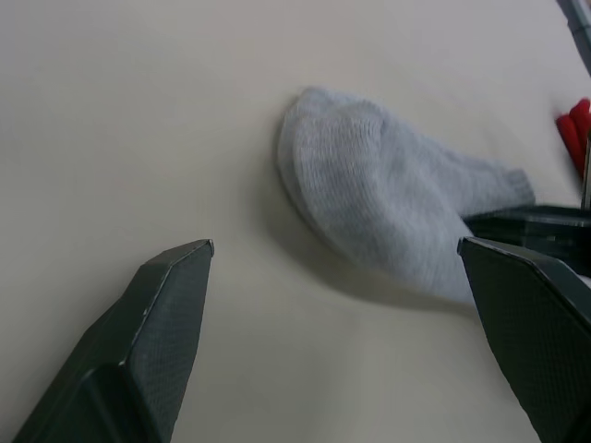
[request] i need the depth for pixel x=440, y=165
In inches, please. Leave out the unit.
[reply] 6.1
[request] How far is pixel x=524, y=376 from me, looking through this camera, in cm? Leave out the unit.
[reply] 7.1
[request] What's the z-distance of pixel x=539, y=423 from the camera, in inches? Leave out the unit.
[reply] 2.6
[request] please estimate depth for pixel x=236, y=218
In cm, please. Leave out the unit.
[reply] 11.2
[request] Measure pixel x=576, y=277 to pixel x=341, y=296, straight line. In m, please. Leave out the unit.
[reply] 0.070
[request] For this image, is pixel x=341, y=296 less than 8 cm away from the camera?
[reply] no
